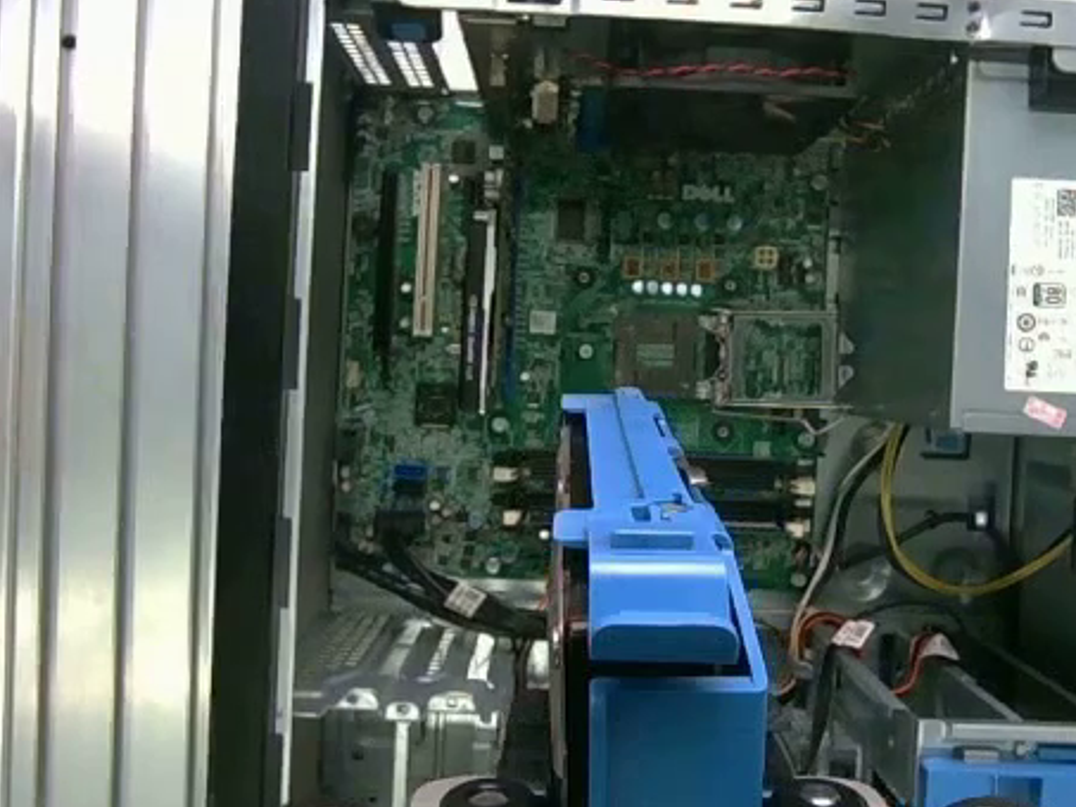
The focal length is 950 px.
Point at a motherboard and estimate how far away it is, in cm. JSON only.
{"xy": [530, 267], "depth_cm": 48.0}
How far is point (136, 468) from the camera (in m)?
0.495
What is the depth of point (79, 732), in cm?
49.5
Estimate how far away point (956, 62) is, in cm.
35.2
